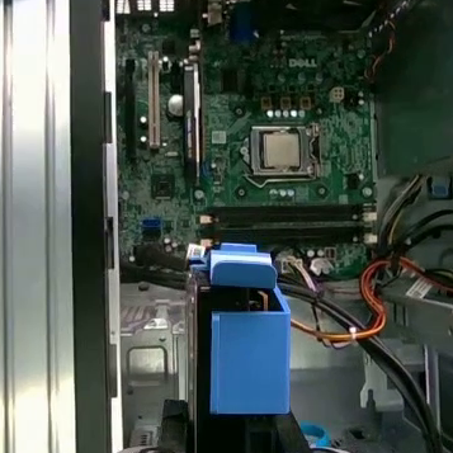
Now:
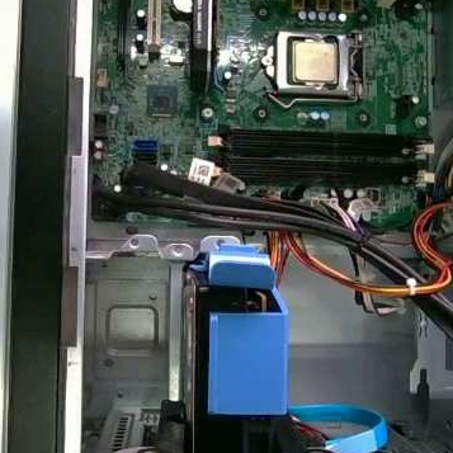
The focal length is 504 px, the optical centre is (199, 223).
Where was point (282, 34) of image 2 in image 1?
[255, 129]
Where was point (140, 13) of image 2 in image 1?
[142, 119]
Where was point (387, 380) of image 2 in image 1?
[349, 395]
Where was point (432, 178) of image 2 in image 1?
[375, 239]
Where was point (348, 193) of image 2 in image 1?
[310, 253]
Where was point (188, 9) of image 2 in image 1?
[180, 113]
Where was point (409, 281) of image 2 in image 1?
[351, 328]
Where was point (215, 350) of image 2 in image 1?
moved
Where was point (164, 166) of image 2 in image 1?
[166, 239]
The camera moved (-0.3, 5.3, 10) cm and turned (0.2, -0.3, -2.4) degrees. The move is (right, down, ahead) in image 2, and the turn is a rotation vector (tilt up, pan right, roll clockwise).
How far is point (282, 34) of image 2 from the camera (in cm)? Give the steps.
In image 1: (255, 129)
Lens distortion: small
Corrected for the turn = (255, 129) rotated by (-0.2, 0.3, 2.4) degrees = (261, 133)
Disparity in y = 133 - 34 = 99 px
Pixels from centre = 133 - 223 = -90 px
Depth = (focal length * move down - pixels from centre * move ahead) / disparity = (504 * 5.3 - (-90) * 10) / 99 = (2671.2 - (-900)) / 99 = 3571.2 / 99 = 36.1 cm
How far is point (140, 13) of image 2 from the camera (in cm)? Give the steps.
In image 1: (142, 119)
Lens distortion: small
Corrected for the turn = (142, 119) rotated by (-0.2, 0.3, 2.4) degrees = (149, 119)
Disparity in y = 119 - 13 = 106 px
Pixels from centre = 119 - 223 = -104 px
Depth = (focal length * move down - pixels from centre * move ahead) / disparity = (504 * 5.3 - (-104) * 10) / 106 = (2671.2 - (-1040)) / 106 = 3711.2 / 106 = 35.0 cm
